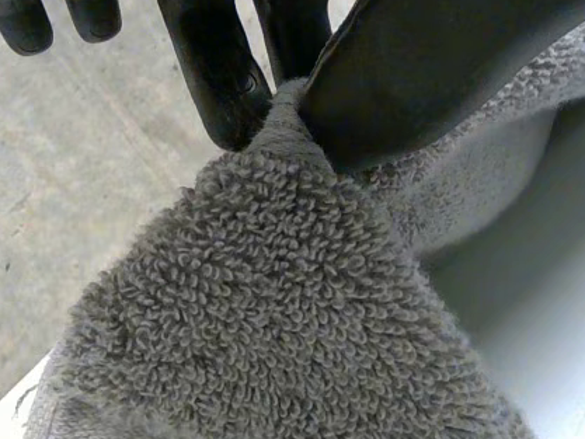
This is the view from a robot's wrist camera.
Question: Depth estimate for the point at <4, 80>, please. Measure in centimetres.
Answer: 57.6 cm

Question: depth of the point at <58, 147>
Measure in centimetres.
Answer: 60.7 cm

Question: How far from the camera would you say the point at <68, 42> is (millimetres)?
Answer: 615 mm

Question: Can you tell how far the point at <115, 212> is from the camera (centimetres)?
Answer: 64.3 cm

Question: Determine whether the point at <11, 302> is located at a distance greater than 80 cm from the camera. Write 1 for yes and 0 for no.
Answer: 0

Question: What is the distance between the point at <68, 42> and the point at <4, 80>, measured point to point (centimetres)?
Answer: 8.5 cm

